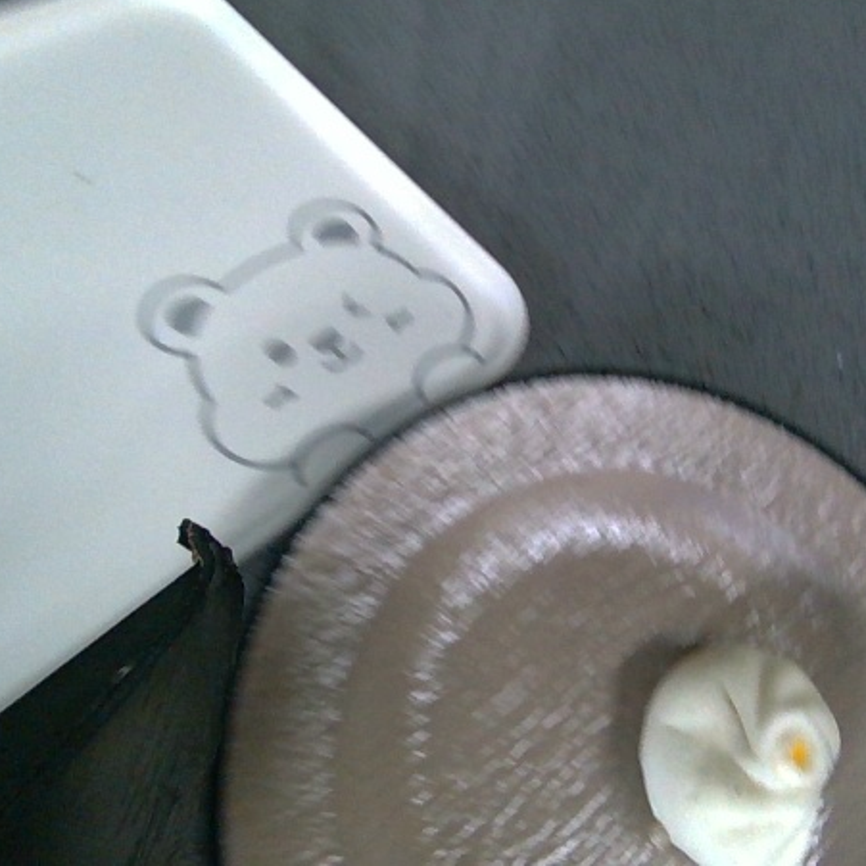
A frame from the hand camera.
[INFO] the bun at (736, 751) lateral position vs fingertips (centimeters; positive means right): +5.8
[INFO] pixel of the plate: (504, 619)
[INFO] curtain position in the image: curtain not visible
